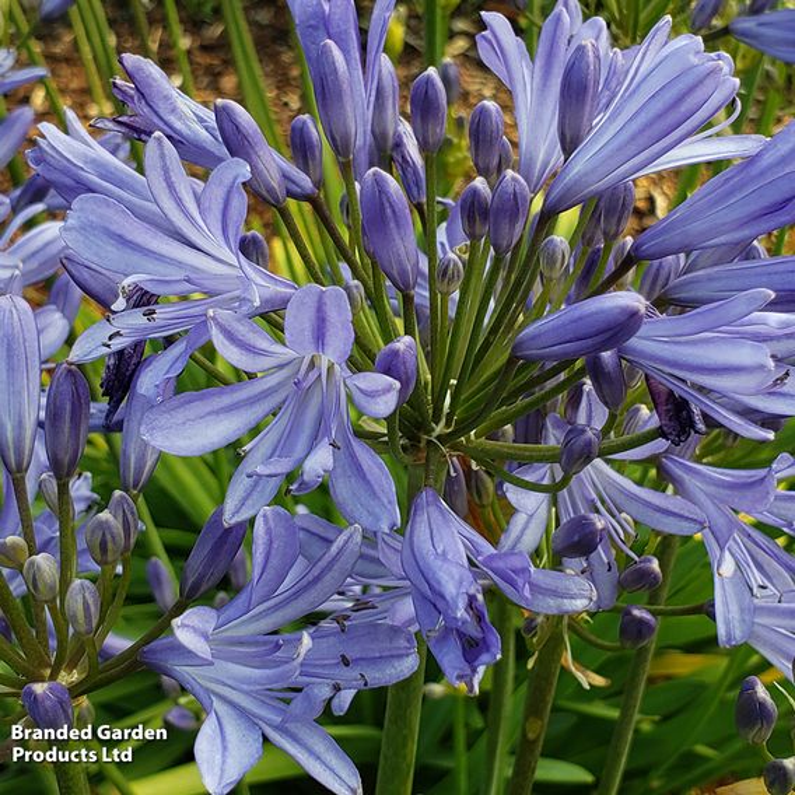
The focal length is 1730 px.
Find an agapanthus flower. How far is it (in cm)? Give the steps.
Position in the image: (300, 413)
Opposite edges: (210, 332), (398, 514)
Span in pixels = √((398 - 210)² + (514 - 332)²) = 262 px
Actual span ≈ 6.0 cm
Distance from the camera = focal length · actual span / span in pixels = 1730 · 6.0 / 262 = 39.6 cm
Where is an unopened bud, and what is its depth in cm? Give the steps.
Position in the image: (755, 711)
Opposite edges: (752, 676), (757, 743)
Span in pixels = √((757 - 752)² + (743 - 676)²) = 67 px
Actual span ≈ 2.0 cm
Distance from the camera = focal length · actual span / span in pixels = 1730 · 2.0 / 67 = 51.6 cm
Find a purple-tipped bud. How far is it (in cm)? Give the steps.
Position in the image: (582, 328)
Opposite edges: (512, 352), (644, 307)
Span in pixels = √((644 - 512)² + (352 - 307)²) = 139 px
Actual span ≈ 3.2 cm
Distance from the camera = focal length · actual span / span in pixels = 1730 · 3.2 / 139 = 39.8 cm
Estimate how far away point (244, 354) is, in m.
0.396
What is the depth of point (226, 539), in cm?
43.0
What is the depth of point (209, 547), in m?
0.430
